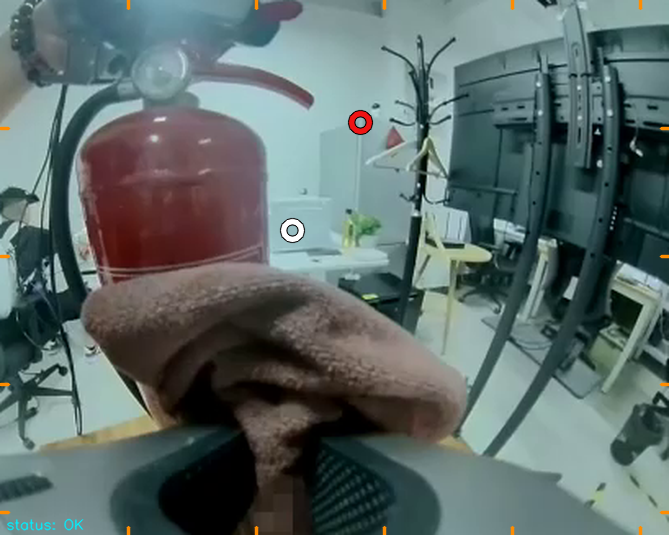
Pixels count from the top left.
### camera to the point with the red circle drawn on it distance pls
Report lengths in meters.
The distance between the lens and the point with the red circle drawn on it is 1.49 metres.

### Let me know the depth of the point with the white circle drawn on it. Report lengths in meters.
From the lens, the point with the white circle drawn on it is about 1.19 metres away.

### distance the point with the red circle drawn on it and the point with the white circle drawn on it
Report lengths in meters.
Straight-line distance, the point with the red circle drawn on it to the point with the white circle drawn on it: 0.90 metres.

